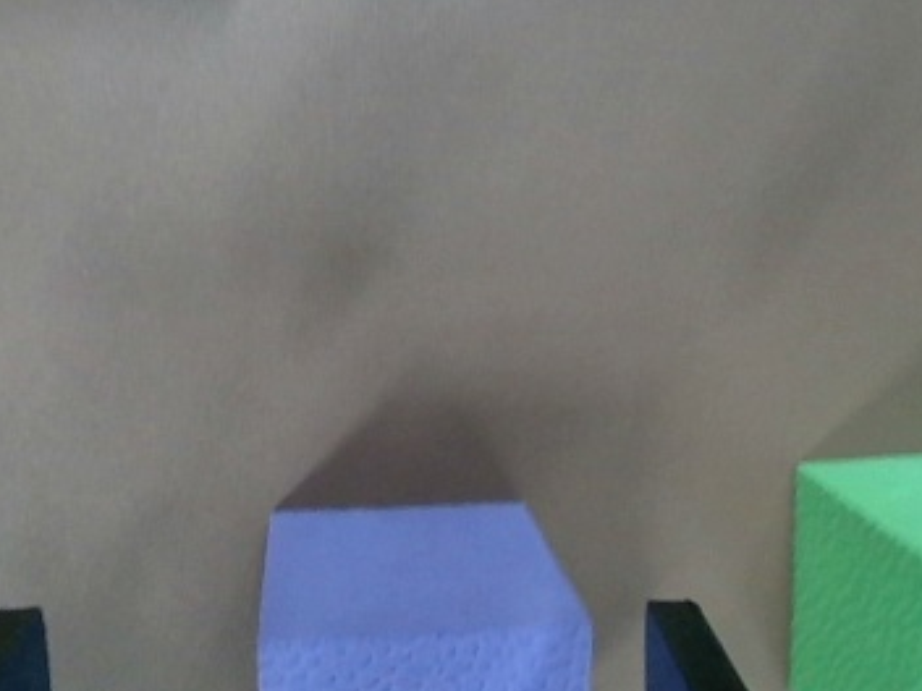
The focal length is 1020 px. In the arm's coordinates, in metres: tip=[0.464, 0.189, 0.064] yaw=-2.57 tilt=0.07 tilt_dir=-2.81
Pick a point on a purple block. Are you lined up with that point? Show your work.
Purple block: at (423, 634)
Where the gripper would land: (344, 472)
Offset right in the image ≈ 0.013 m
Offset up in the image ≈ -0.011 m
Image right, in the arm's axes = (cos(yaw), sin(yaw)) = (cos(-2.57), sin(-2.57)) = (-0.841, -0.541)
Image up, in the arm's axes = (-sin(yaw), cos(yaw)) = (0.541, -0.841)
Move = offset right × image right + offset up × image up = 0.013 × (-0.841, -0.541) + (-0.011) × (0.541, -0.841) = (-0.017, 0.002) m
New position = tip + move = (0.464, 0.189) + (-0.017, 0.002) = (0.447, 0.191) m
Length of the move = √((-0.017)² + 0.002²) = 0.017 m
Lined up (within 0.02 m)? 0.017 < 0.02, so yes
